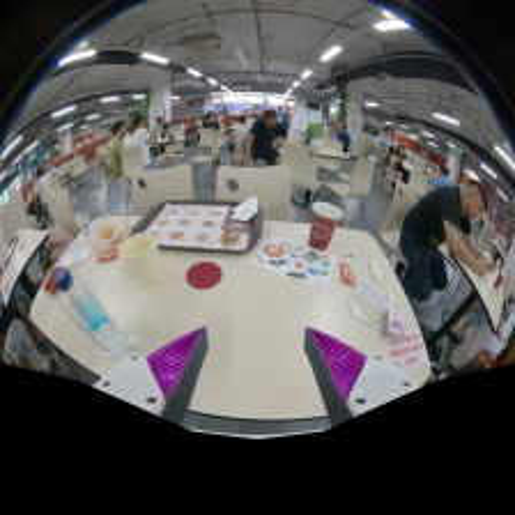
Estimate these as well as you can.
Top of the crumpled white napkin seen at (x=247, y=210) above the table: 4 cm
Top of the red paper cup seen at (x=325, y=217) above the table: 12 cm
